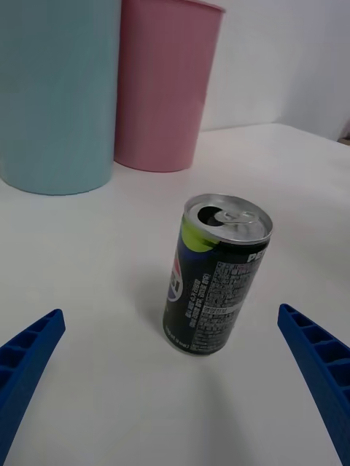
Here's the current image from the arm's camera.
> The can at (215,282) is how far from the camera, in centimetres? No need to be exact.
16 cm.
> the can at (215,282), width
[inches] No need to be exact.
2 in.
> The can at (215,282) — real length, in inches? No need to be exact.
4 in.
